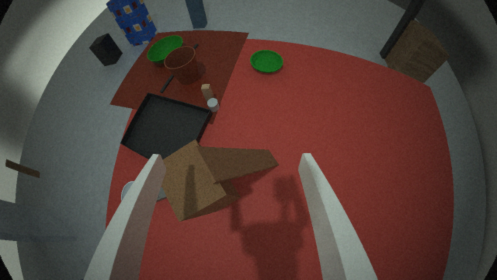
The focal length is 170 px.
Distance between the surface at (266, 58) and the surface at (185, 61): 24.0 cm
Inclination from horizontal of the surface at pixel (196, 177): 0°
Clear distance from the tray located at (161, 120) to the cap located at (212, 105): 0.6 cm
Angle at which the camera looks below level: 70°
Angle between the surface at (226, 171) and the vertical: 27°
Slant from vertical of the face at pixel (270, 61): 89°
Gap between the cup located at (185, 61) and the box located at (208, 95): 6.4 cm
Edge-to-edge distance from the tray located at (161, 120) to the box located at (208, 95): 2.8 cm
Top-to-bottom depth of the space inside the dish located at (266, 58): 1.4 cm
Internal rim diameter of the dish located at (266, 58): 8.5 cm
